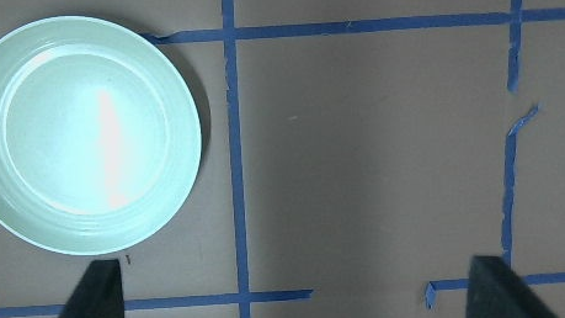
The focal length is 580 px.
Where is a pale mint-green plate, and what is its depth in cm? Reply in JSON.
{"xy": [76, 126], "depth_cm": 48.4}
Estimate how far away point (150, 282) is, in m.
0.518
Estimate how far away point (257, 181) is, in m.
0.501
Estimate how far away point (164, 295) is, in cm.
52.1
